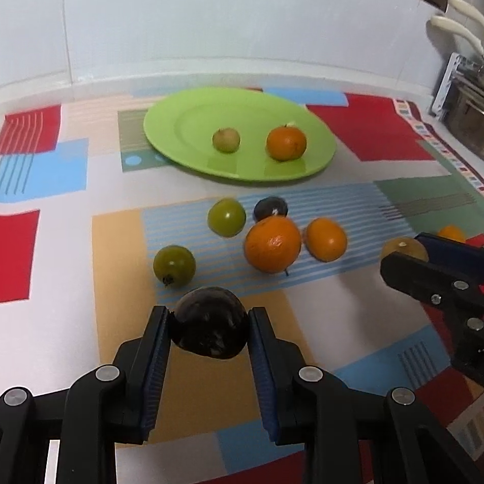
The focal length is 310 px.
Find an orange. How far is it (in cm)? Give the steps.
Position in the image: (272, 243)
Opposite edges: (252, 265), (294, 223)
Size in pixels = sqrt((294 - 252)^2 + (265 - 223)^2) = 59 px
Physical size: about 4.0 cm
Distance = focal length * physical size / size in pixels = 310 * 4.0 / 59 = 21.0 cm
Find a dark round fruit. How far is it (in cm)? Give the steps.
Position in the image: (207, 321)
Opposite edges: (203, 356), (216, 286)
Size in pixels = sqrt((216 - 203)^2 + (356 - 286)^2) = 71 px
Physical size: about 2.6 cm
Distance = focal length * physical size / size in pixels = 310 * 2.6 / 71 = 11.4 cm
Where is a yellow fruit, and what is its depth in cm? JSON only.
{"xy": [408, 245], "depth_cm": 14.4}
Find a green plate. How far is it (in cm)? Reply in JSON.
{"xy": [182, 124], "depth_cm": 34.7}
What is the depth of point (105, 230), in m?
0.24
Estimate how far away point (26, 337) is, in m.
0.17
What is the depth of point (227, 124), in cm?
36.1
